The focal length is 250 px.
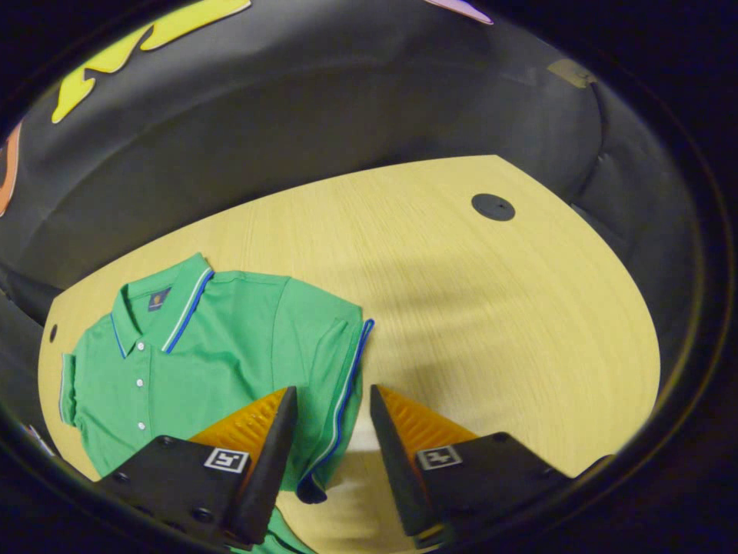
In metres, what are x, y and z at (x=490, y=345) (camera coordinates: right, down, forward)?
(0.090, 0.054, 0.160)

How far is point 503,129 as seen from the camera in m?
0.314

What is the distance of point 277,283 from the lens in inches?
8.34

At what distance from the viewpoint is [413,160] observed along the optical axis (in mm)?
353

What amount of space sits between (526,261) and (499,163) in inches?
9.92

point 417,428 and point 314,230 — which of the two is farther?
point 314,230

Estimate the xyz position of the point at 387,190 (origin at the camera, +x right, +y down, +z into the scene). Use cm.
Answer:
(2.7, -12.3, 29.5)

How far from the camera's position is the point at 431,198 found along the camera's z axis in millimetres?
277

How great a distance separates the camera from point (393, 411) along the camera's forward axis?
10.7cm

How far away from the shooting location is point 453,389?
5.59 inches

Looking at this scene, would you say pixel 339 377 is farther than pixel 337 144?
No

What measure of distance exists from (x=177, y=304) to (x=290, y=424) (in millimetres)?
191

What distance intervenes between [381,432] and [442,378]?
0.066 meters

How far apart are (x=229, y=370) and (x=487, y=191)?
35.7 cm

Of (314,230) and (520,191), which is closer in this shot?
(314,230)

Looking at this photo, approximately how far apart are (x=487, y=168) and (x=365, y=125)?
0.199m

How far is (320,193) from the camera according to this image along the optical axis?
1.007ft

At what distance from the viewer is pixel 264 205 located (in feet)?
1.001

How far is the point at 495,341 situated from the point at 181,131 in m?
0.414

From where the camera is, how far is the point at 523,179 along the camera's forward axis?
0.305 metres

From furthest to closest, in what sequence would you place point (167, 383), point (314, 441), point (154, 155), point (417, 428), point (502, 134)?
1. point (502, 134)
2. point (154, 155)
3. point (167, 383)
4. point (314, 441)
5. point (417, 428)

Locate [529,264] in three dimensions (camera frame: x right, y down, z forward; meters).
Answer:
(0.157, -0.015, 0.203)

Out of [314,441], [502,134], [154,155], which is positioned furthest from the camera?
[502,134]
